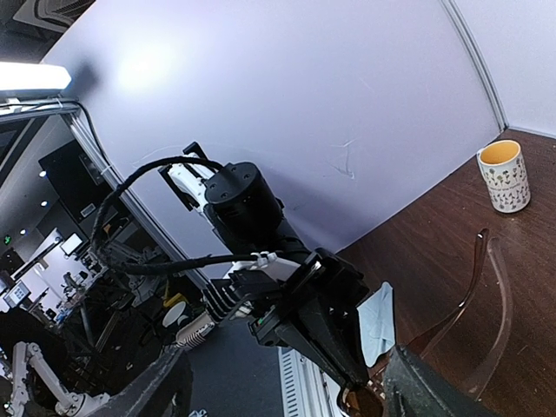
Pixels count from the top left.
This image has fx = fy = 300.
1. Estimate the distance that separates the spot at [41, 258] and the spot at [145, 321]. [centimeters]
160.0 cm
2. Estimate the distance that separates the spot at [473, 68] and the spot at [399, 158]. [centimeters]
37.8 cm
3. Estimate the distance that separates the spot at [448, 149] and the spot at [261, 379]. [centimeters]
75.9 cm
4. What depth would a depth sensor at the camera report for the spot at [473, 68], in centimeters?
67.2 cm
